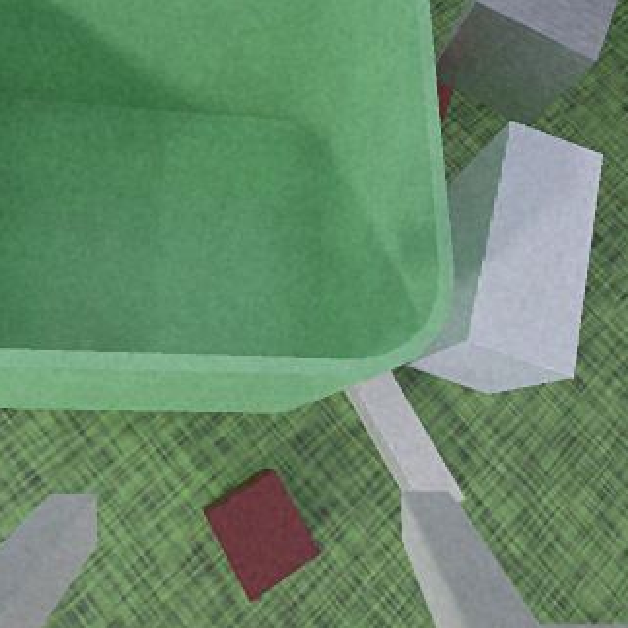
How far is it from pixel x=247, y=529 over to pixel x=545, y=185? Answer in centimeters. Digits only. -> 26.3
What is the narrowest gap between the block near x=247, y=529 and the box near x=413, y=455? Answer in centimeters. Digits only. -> 6.9
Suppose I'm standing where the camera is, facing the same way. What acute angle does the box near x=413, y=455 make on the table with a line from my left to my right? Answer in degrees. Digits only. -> 60
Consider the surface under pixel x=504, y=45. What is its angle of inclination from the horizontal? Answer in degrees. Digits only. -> 90
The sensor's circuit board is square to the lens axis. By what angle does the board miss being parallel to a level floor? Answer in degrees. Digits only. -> 17
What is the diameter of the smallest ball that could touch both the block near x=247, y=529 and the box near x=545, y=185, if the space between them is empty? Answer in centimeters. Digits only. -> 11.7
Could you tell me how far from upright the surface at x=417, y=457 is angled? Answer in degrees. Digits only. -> 90
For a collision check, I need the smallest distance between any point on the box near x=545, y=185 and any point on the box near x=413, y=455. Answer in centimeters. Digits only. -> 2.1
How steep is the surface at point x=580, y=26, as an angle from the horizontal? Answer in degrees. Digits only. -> 0
